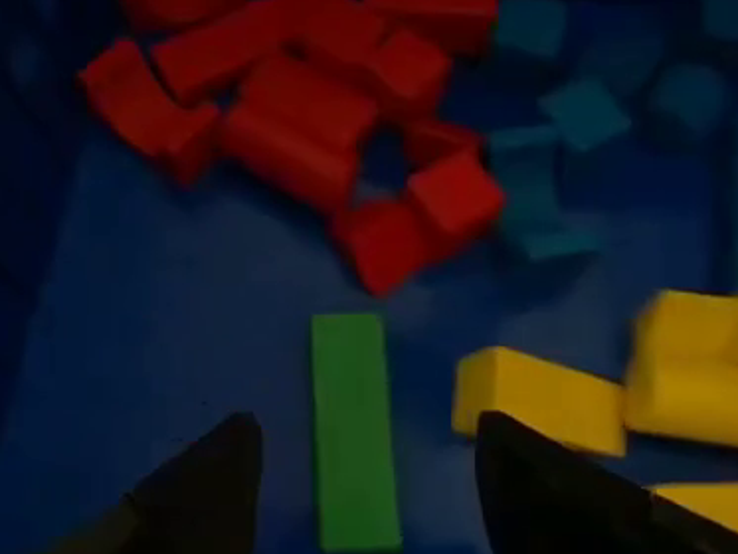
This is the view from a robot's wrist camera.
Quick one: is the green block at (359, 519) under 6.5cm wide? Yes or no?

Yes

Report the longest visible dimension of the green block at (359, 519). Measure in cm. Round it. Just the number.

9

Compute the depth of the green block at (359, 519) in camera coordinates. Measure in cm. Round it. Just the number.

23

